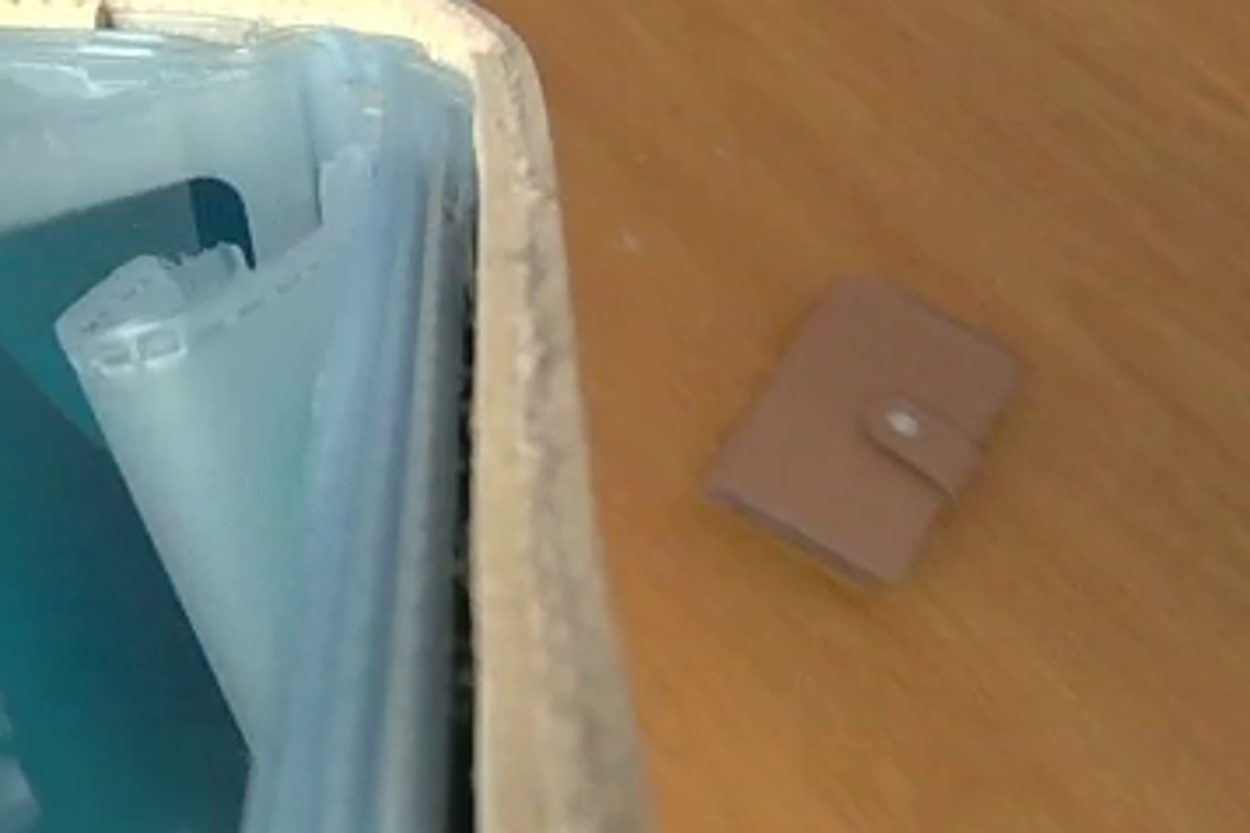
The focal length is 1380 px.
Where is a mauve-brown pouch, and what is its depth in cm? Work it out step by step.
Position in the image: (870, 425)
Edges: (774, 373), (965, 482)
Apparent span = √((965 − 774)² + (482 − 373)²) = 220 px
Physical span ≈ 7.8 cm
Distance = focal length × physical span ÷ apparent span = 1380 × 7.8 ÷ 220 = 48.9 cm
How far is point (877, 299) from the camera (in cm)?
52.6
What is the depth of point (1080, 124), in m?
0.576
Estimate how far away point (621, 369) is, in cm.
54.2
